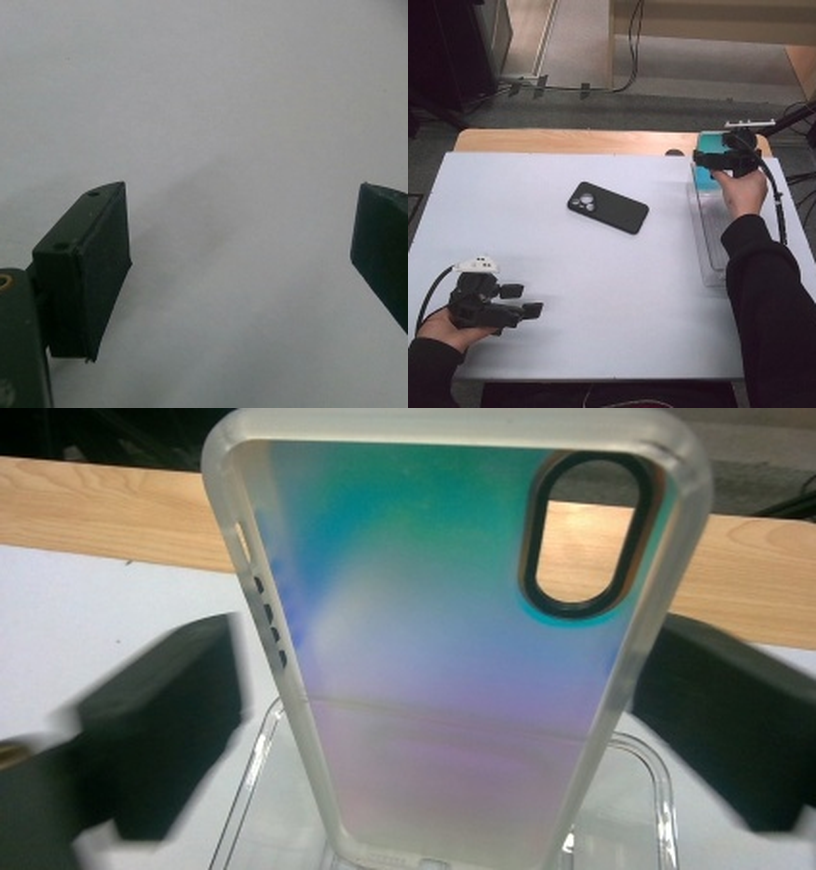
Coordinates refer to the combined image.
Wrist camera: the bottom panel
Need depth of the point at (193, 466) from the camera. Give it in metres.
1.112 metres.
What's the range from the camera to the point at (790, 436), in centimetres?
118.7 centimetres.
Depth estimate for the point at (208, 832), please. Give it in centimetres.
16.8 centimetres.
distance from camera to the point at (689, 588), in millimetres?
229 millimetres.
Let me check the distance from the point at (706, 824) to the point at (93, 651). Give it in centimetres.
29.1 centimetres.
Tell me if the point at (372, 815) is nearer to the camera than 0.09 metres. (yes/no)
No.
